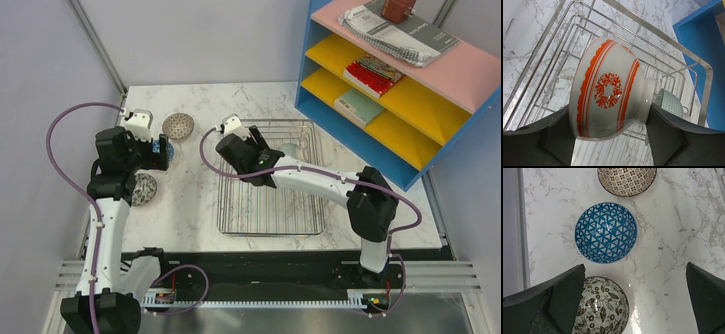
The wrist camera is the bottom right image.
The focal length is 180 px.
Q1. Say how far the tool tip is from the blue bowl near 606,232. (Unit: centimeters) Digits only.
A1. 23.8

